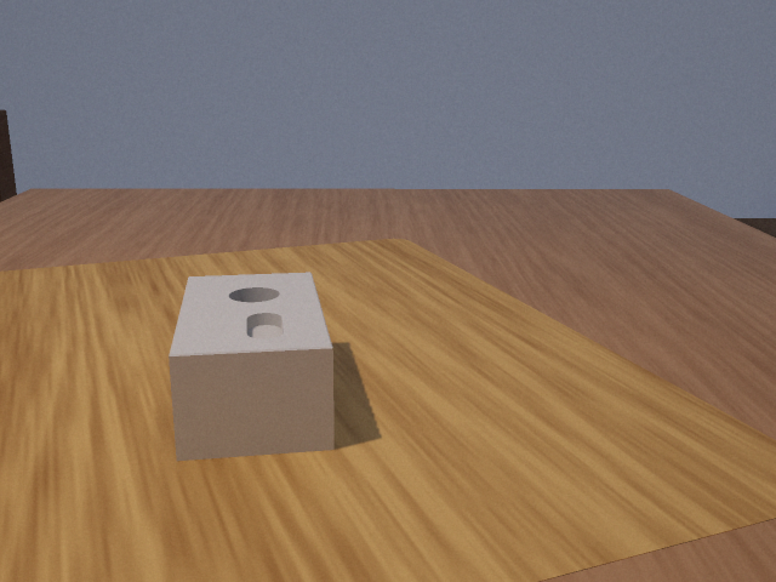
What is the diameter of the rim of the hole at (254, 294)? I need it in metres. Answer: 0.018 m
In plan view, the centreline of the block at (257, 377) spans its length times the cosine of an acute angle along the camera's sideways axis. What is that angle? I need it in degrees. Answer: 81 deg
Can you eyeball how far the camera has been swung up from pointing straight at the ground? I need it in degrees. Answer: 73 deg
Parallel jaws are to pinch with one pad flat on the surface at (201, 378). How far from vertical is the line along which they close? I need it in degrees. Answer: 90 deg
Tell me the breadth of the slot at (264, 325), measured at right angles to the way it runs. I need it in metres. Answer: 0.011 m
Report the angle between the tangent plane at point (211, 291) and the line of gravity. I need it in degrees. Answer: 90 deg
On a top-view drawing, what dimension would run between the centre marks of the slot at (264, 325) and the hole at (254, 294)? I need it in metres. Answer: 0.034 m
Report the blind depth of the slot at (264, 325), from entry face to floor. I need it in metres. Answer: 0.004 m
